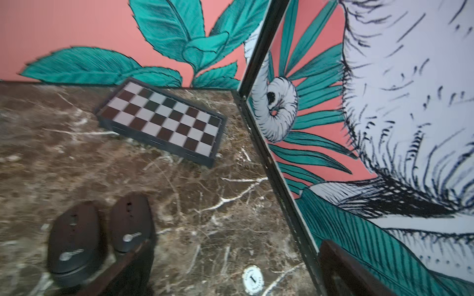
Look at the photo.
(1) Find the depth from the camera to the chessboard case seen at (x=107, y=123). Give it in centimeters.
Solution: 33.0 cm.
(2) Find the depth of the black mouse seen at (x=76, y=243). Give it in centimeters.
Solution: 22.4 cm.
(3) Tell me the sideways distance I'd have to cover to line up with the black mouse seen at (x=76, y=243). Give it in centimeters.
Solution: Left 21.5 cm.
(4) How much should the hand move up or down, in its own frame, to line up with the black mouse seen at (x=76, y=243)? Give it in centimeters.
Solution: Down 11.5 cm.
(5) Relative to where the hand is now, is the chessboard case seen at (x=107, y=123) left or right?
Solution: Left.
